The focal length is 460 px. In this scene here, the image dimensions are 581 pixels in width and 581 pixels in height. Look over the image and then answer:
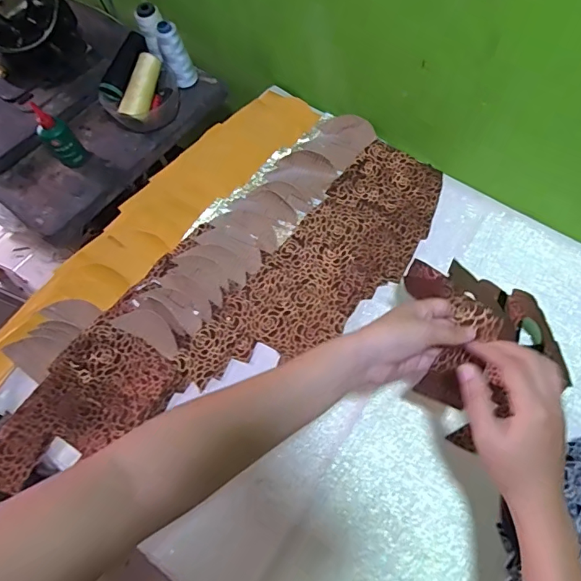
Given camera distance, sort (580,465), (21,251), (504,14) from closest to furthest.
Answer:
(504,14), (580,465), (21,251)

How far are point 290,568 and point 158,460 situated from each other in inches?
10.14

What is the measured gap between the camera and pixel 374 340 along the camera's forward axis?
39.9cm

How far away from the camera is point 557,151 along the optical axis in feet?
1.675

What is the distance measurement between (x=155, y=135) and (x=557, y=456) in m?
0.722

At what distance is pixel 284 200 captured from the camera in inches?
26.37

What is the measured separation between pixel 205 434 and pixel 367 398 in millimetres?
263

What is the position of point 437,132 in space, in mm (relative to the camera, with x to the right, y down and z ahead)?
(211, -227, 628)

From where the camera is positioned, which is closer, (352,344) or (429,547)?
(352,344)

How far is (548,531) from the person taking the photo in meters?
0.324

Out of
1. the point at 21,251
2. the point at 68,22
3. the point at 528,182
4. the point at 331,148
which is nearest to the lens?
the point at 528,182

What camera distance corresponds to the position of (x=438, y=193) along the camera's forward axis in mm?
650

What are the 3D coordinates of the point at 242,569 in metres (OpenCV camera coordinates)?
(-0.047, 0.281, 0.513)

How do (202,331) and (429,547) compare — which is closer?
(429,547)

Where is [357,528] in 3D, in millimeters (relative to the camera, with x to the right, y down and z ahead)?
(73, 249, 517)

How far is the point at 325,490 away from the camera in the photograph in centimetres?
53.2

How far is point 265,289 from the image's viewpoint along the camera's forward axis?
2.047 feet

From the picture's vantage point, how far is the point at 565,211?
1.882ft

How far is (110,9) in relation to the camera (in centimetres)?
93.5

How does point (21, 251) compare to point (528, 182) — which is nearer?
point (528, 182)

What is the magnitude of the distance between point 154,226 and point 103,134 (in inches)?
8.97

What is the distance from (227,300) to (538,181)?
43.5 cm

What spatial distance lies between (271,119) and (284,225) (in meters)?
0.213
